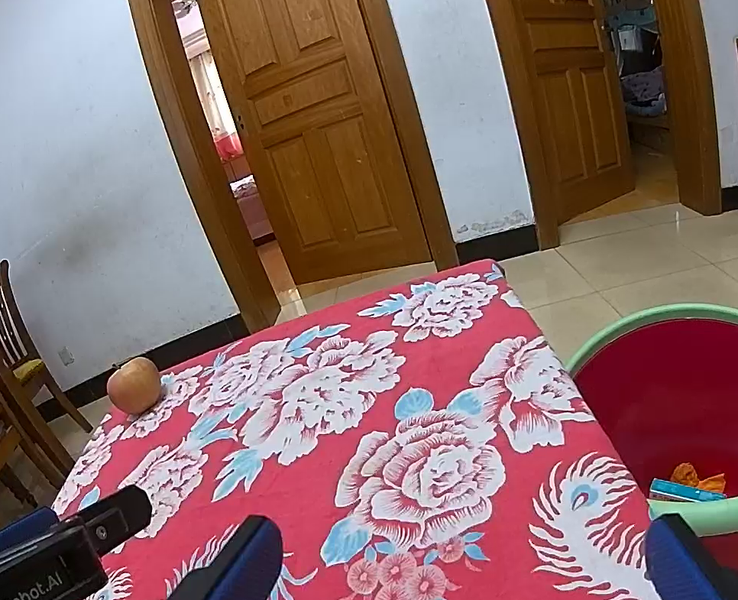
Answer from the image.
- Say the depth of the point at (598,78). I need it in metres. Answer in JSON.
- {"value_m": 2.073}
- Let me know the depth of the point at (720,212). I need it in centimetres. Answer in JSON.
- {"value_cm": 180.3}
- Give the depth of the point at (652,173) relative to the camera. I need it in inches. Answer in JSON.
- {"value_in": 99.9}
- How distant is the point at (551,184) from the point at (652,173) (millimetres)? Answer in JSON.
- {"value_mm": 1258}
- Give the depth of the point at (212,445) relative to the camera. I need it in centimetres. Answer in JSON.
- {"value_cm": 39.8}
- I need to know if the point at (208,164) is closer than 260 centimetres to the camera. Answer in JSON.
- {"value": true}
